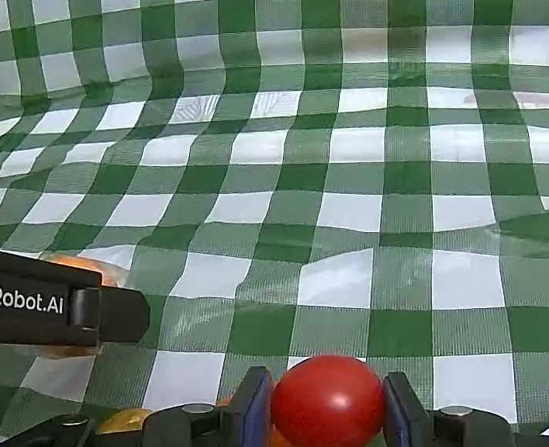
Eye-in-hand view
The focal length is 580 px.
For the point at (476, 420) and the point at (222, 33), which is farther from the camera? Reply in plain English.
The more distant is the point at (222, 33).
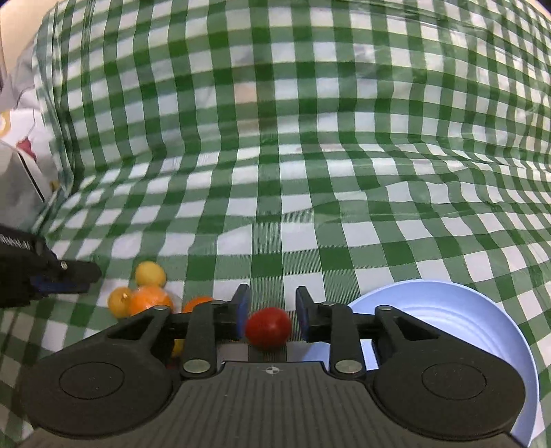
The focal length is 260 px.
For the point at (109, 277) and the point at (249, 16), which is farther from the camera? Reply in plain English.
The more distant is the point at (249, 16).
